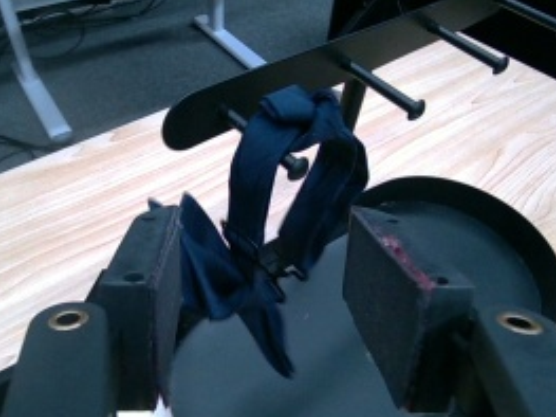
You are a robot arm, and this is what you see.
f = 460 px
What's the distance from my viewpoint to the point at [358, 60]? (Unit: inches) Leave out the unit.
8.4

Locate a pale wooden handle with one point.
No pale wooden handle visible

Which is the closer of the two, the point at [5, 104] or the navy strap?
navy strap

